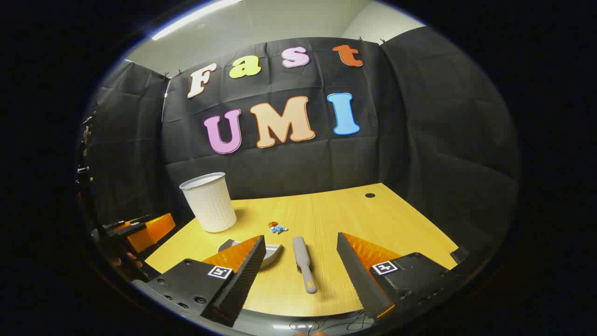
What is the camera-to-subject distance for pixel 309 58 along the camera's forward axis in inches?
30.53

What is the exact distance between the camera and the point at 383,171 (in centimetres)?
97.0

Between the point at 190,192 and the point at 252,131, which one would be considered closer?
the point at 190,192

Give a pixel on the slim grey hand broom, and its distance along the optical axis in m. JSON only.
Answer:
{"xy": [303, 264], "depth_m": 0.334}

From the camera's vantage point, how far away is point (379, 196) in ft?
2.474

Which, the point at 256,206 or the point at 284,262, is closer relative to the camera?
the point at 284,262

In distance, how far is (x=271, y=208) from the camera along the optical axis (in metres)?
0.820

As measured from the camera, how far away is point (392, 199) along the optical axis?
688mm

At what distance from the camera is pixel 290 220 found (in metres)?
0.663

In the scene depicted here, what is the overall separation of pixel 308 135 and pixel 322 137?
0.092m

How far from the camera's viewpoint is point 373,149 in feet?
3.045

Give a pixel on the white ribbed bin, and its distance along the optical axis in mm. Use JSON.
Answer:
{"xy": [210, 202], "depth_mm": 573}

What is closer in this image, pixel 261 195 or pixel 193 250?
pixel 193 250

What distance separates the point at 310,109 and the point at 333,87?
24.6 cm

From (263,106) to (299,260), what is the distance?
945mm

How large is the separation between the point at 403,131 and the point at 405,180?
437 millimetres

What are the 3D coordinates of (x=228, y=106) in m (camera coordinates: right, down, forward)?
(-0.493, -0.516, 0.867)

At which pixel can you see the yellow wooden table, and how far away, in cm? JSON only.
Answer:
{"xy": [354, 219], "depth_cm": 59.6}

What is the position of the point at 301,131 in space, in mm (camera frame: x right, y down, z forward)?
(14, -284, 903)

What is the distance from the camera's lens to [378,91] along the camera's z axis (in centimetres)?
82.0
